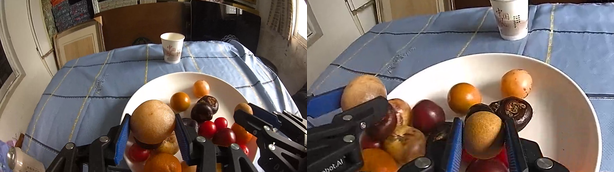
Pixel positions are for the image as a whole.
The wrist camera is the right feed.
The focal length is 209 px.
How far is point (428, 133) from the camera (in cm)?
21.2
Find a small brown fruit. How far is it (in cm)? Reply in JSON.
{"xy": [483, 135], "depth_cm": 11.2}
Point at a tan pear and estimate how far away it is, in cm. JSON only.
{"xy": [363, 91], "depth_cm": 15.4}
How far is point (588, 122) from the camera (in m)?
0.177
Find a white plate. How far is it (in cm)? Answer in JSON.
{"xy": [571, 91], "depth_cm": 21.2}
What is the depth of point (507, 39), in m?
0.384
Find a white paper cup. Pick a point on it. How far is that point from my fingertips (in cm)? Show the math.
Where the fingertips would meet: at (486, 128), depth ≈ 12.9 cm
White paper cup: at (510, 12), depth ≈ 34.1 cm
Forward = object depth - fingertip depth = 34.1 - 12.9 = 21.2 cm
Right of the fingertips ≈ 4.3 cm
Down from the fingertips ≈ -13.7 cm
Straight-line distance = sqrt(forward^2 + right^2 + down^2) = sqrt(21.2^2 + 4.3^2 + (-13.7)^2) = 25.6 cm
